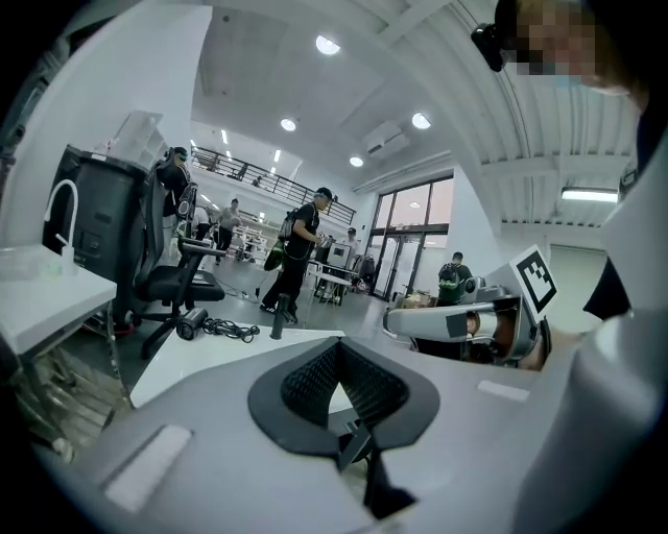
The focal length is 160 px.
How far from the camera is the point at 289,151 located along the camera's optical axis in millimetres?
5104

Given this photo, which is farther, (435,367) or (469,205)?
(469,205)

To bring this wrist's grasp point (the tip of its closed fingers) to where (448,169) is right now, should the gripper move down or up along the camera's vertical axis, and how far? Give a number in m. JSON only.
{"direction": "up", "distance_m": 2.703}

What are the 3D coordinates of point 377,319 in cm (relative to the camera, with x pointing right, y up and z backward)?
(81.0, -108.9, -293.4)

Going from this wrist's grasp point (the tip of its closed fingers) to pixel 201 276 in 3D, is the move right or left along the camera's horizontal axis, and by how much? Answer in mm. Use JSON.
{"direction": "left", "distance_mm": 952}

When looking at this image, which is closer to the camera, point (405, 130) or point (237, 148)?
point (405, 130)

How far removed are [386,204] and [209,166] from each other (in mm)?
6734

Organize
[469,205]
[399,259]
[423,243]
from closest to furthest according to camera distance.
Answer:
[469,205]
[423,243]
[399,259]

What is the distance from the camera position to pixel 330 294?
11.161ft

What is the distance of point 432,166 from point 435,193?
831mm

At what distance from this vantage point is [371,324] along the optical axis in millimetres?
2600

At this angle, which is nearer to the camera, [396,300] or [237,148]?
[396,300]

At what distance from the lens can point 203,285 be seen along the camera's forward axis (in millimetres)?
777

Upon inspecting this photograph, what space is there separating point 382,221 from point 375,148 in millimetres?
2674

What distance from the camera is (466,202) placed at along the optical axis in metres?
3.009

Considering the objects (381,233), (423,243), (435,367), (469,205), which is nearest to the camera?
(435,367)

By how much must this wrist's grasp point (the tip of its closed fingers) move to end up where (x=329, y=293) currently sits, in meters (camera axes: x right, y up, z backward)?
(-0.155, -0.599, -3.332)

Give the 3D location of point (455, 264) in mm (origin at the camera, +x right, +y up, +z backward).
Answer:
(2148, -3, -2434)

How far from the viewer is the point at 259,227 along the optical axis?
5.338 m

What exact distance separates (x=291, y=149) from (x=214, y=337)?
654.0 cm

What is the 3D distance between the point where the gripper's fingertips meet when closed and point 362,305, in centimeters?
391.1

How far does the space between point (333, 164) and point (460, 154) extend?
534.2 cm

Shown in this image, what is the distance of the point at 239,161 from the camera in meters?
4.502

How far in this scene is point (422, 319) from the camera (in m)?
0.120

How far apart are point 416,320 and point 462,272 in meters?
3.037

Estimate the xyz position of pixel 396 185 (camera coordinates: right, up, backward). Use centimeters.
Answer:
(214.8, 283.5, -508.4)

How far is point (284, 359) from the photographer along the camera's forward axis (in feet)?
0.245
